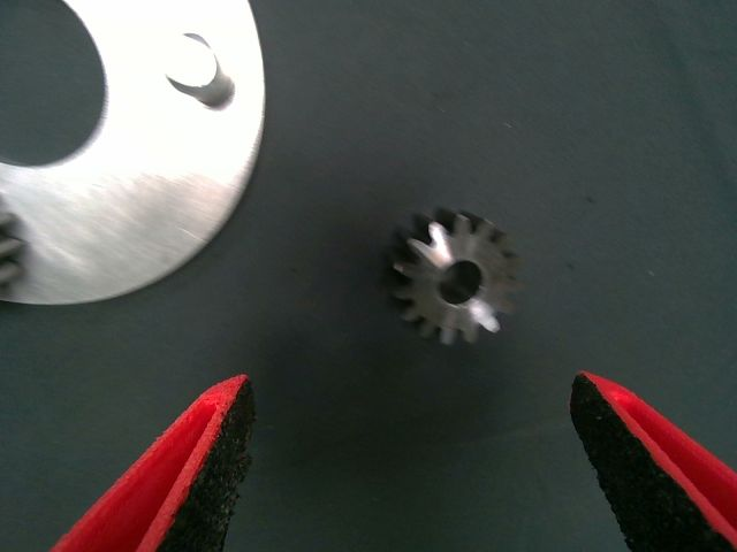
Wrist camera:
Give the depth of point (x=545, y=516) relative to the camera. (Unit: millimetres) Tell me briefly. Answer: Point (x=545, y=516) lies at roughly 202 mm from the camera.
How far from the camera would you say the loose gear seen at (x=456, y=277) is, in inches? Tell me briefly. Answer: The loose gear seen at (x=456, y=277) has a depth from the camera of 6.4 in.
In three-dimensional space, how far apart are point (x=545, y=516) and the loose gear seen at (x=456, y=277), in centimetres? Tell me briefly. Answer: Measured in 3D, the distance from point (x=545, y=516) to the loose gear seen at (x=456, y=277) is 12.6 cm.
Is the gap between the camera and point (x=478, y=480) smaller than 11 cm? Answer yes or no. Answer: no
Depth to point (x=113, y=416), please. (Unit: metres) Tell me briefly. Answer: Measured from the camera, point (x=113, y=416) is 0.164 m away.
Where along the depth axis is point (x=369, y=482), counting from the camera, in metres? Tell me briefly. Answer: The depth of point (x=369, y=482) is 0.186 m.
